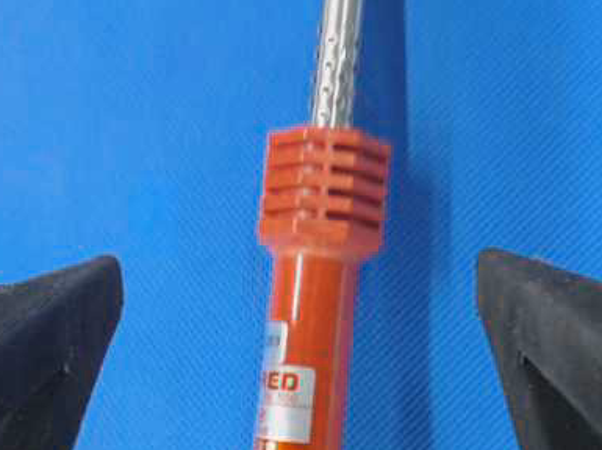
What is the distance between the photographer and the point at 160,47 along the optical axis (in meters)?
0.23

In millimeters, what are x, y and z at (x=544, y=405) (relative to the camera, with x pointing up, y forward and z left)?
(-23, 128, -31)

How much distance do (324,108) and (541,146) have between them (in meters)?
0.05

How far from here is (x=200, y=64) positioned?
0.731 feet

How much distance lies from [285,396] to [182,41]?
0.292 feet

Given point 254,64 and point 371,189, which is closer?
point 371,189

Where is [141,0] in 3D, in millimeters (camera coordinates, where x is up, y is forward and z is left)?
(50, 227, 36)

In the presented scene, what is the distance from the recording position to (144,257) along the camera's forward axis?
220mm

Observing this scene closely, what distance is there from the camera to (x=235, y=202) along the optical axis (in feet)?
0.71

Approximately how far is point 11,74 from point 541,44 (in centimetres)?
11.8

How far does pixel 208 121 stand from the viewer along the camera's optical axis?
0.724 ft

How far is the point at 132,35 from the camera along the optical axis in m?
0.23

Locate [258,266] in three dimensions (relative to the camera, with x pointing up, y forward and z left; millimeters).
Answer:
(-9, 215, 9)

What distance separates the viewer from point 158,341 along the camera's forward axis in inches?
8.56

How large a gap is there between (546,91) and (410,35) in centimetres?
3.0

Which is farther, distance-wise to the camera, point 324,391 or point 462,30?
point 462,30

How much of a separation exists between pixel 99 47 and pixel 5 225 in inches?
1.78

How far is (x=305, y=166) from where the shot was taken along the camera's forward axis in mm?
181

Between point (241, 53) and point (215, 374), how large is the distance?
0.227 ft

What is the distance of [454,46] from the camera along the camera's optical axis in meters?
0.21

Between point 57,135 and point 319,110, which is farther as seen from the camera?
point 57,135
